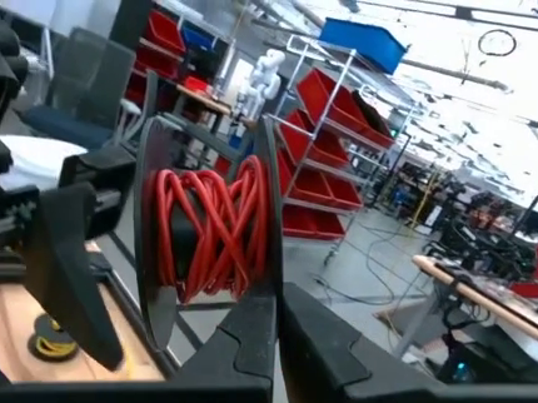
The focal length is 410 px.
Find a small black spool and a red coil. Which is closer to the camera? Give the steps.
Small black spool: at (54, 348), depth: about 52.9 cm
Red coil: at (227, 267), depth: about 11.8 cm
Comparison: 11.8 < 52.9
Closer: red coil
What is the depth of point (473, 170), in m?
4.383
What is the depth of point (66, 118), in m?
2.785
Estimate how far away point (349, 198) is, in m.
3.653
